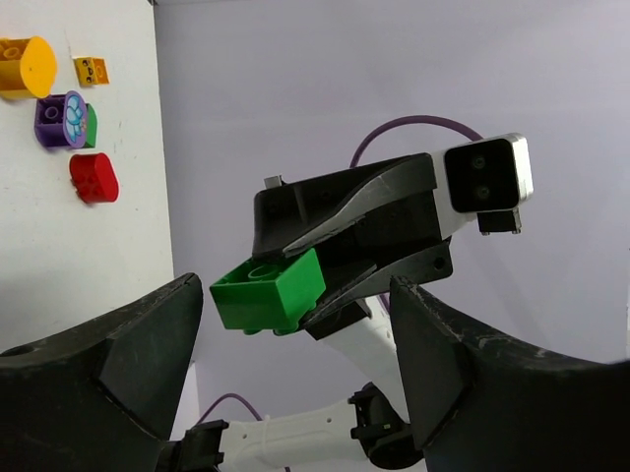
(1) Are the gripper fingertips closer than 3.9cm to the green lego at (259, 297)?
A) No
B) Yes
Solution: B
